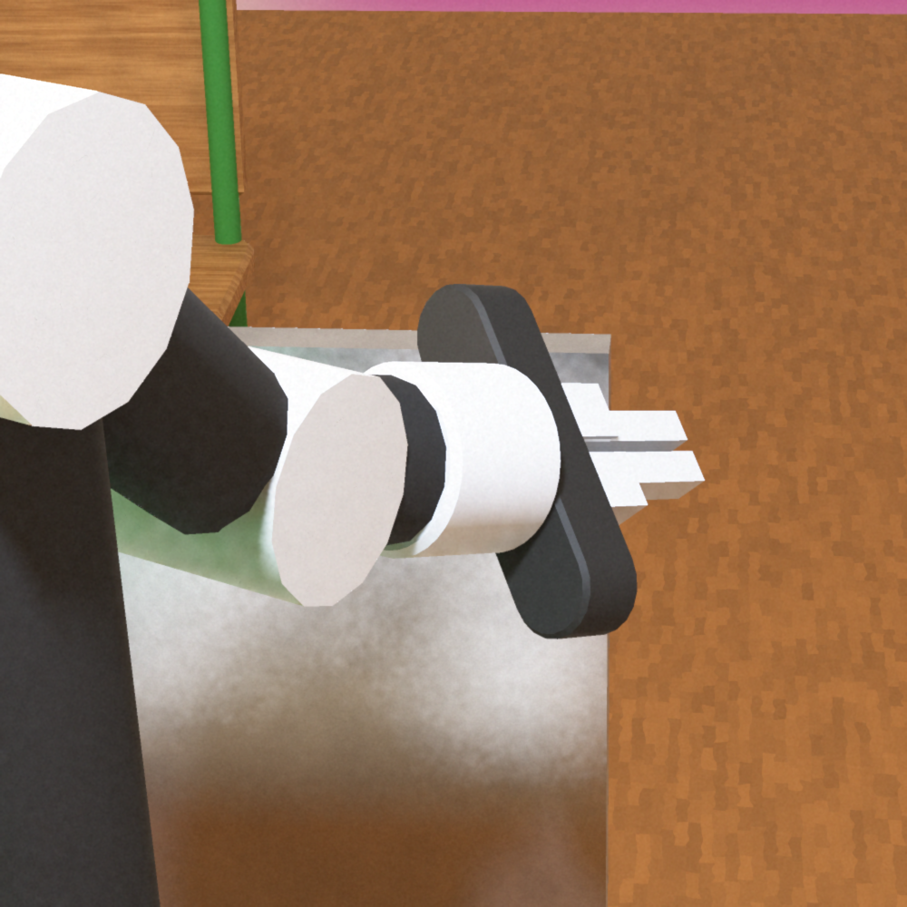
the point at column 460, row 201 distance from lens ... 13.1 feet
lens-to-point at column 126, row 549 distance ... 2.7 feet
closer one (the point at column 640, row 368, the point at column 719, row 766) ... The point at column 719, row 766
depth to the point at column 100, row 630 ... 2.1 feet
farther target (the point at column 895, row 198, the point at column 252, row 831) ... The point at column 895, row 198
